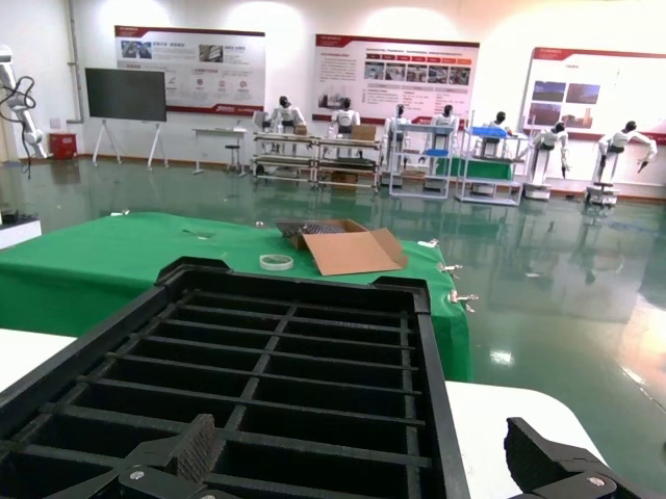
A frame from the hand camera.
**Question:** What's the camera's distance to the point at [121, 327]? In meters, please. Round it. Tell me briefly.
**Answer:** Depth: 0.4 meters.

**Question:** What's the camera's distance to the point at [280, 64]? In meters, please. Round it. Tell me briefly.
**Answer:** Depth: 6.2 meters.

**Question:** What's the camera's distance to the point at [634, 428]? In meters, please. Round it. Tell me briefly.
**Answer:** Depth: 1.7 meters.

